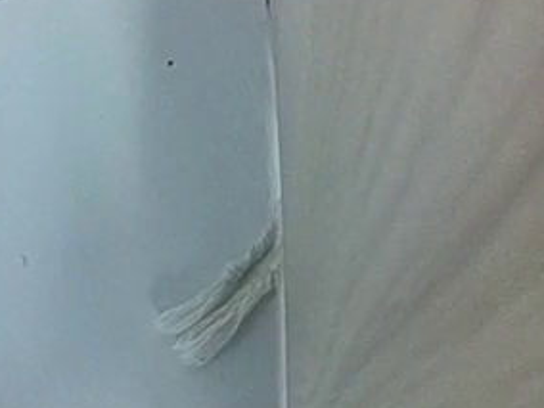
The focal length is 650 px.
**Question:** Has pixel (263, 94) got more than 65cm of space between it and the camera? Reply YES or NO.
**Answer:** NO

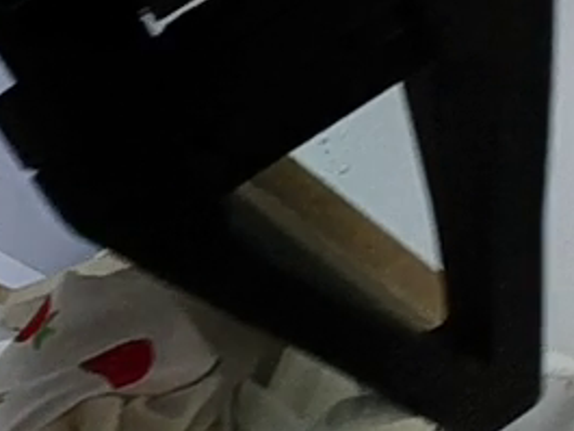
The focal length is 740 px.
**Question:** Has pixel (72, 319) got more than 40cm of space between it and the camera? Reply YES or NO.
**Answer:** NO

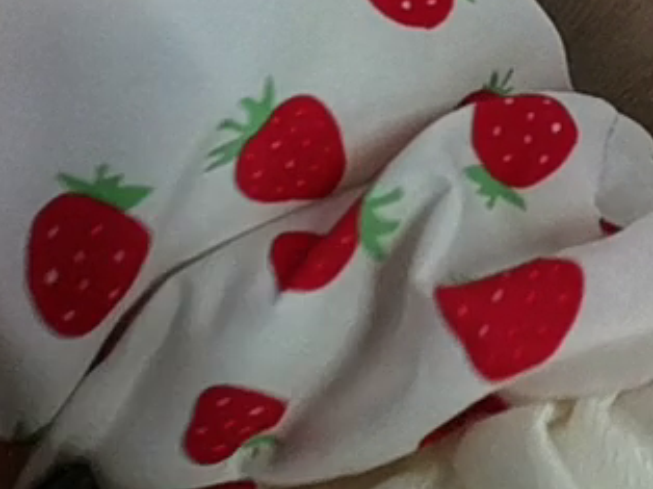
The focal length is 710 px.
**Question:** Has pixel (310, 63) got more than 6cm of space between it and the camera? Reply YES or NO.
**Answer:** YES

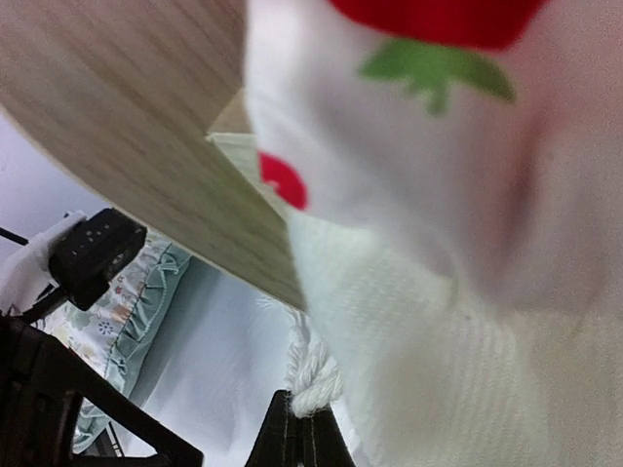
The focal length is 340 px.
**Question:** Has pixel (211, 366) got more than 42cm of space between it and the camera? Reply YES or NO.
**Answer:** NO

